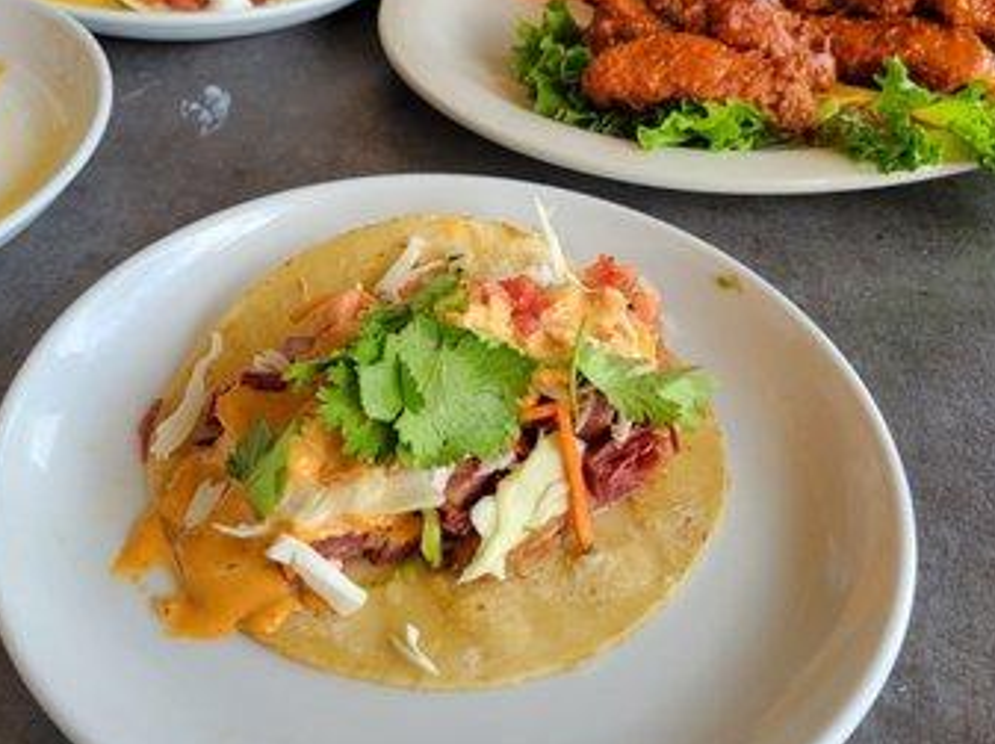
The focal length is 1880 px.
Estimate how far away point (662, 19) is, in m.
0.672
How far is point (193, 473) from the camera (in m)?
0.489
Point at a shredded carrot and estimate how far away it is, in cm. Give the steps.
Location: (574, 482)
Edge pixels: (559, 403), (586, 547)
Apparent span = √((586 − 559)² + (547 − 403)²) = 147 px
Actual span ≈ 3.8 cm
Depth = focal length × actual span / apparent span = 1880 × 3.8 / 147 = 48.6 cm
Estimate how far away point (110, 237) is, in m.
0.614
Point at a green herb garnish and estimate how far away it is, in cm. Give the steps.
Location: (420, 385)
Edge pixels: (290, 382), (527, 385)
Apparent span = √((527 − 290)² + (385 − 382)²) = 237 px
Actual span ≈ 5.9 cm
Depth = focal length × actual span / apparent span = 1880 × 5.9 / 237 = 46.8 cm
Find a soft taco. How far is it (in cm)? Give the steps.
Location: (429, 459)
Edge pixels: (152, 494), (713, 423)
Apparent span = √((713 − 152)² + (494 − 423)²) = 565 px
Actual span ≈ 14.4 cm
Depth = focal length × actual span / apparent span = 1880 × 14.4 / 565 = 47.9 cm
